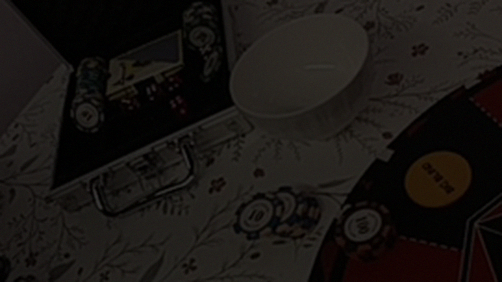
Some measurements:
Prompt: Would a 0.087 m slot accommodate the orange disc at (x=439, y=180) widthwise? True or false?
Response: true

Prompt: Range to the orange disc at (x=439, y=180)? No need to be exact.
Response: about 0.44 m

